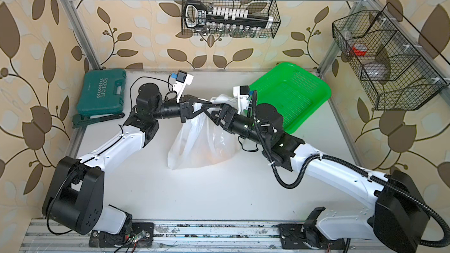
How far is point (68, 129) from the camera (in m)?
1.006
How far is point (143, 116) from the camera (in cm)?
67.2
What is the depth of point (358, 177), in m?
0.466
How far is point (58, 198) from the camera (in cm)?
44.3
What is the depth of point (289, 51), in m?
1.175
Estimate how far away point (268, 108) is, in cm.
59.7
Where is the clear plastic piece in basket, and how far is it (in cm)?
(375, 70), 81.7 cm
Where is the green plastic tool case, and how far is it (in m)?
(102, 92), 1.081 m
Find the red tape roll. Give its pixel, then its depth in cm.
(360, 49), 82.8 cm
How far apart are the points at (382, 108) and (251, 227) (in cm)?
65.6
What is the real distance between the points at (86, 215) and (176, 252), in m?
0.429
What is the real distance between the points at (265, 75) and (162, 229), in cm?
74.7
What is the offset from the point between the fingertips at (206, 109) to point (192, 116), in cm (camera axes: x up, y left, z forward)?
-1.9, 4.6, -2.7
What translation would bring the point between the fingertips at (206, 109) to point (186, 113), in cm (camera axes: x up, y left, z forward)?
-0.7, 6.2, -6.5
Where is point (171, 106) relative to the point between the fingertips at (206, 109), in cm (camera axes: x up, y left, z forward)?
1.4, 10.6, -4.8
